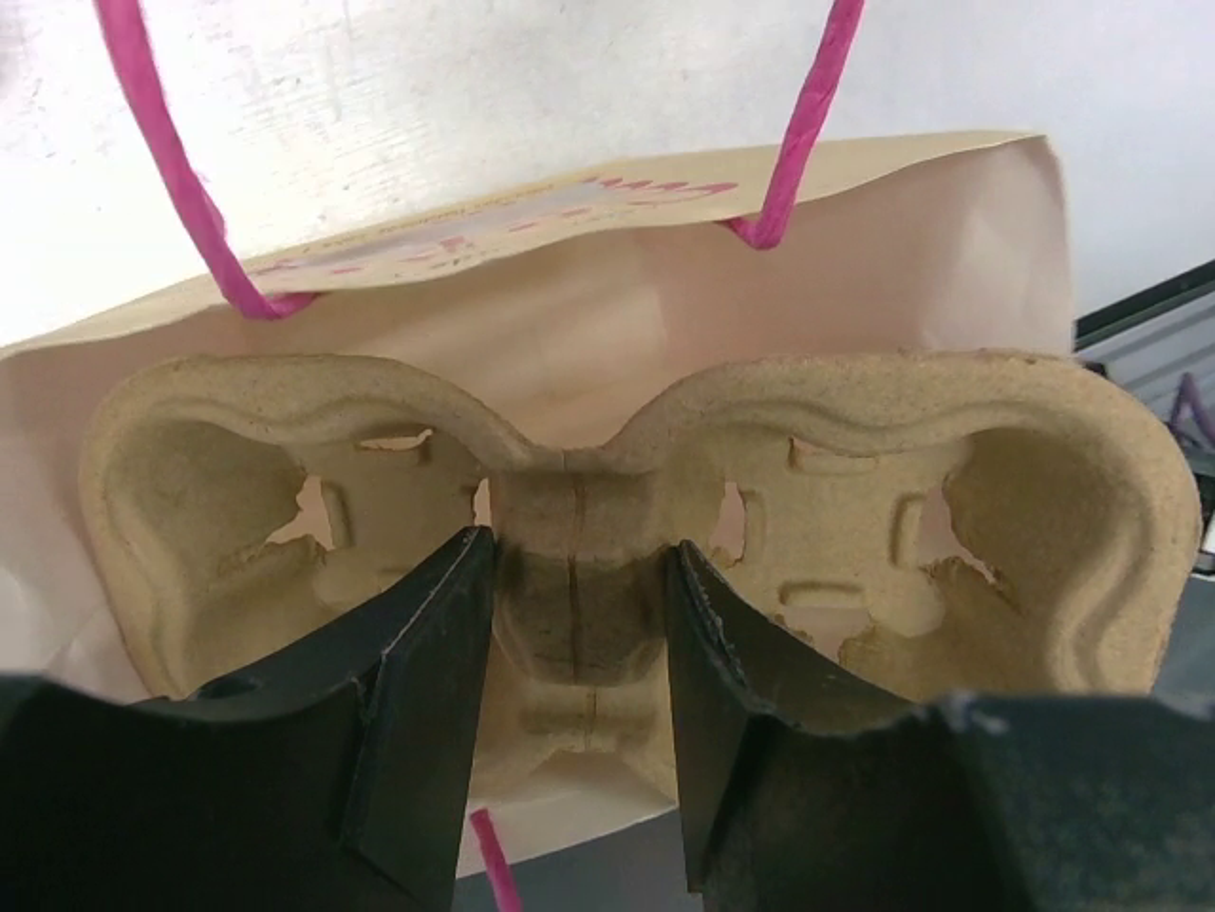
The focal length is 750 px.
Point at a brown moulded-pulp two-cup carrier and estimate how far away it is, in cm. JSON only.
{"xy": [955, 521], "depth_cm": 16.5}
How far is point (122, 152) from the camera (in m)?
0.330
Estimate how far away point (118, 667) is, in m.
0.176
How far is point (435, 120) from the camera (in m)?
0.365
